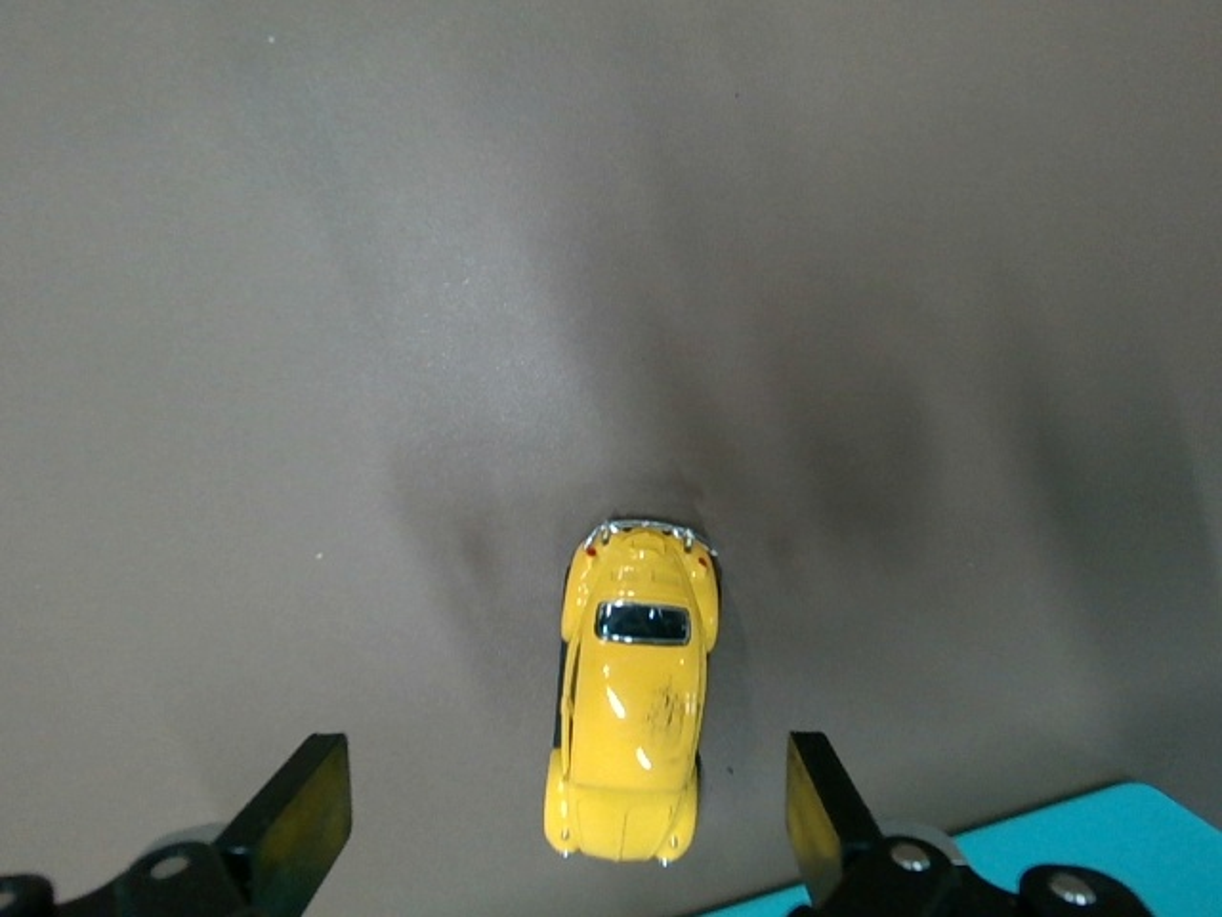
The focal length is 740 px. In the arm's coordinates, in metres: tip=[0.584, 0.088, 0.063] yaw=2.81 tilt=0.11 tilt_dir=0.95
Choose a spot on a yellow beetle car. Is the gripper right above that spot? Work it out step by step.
Yellow beetle car: at (642, 597)
Where the gripper would land: (581, 677)
Offset right in the image ≈ 0.017 m
Offset up in the image ≈ 0.019 m
Image right, in the arm's axes = (cos(yaw), sin(yaw)) = (cos(2.81), sin(2.81)) = (-0.946, 0.326)
Image up, in the arm's axes = (-sin(yaw), cos(yaw)) = (-0.326, -0.946)
Move = offset right · image right + offset up · image up = 0.017 · (-0.946, 0.326) + 0.019 · (-0.326, -0.946) = (-0.022, -0.012) m
Goal = tip + move = (0.584, 0.088) + (-0.022, -0.012) = (0.562, 0.076) m
Distance to move = √((-0.022)² + (-0.012)²) = 0.025 m
Lined up (within 0.02 m)? 0.025 ≥ 0.02, so no
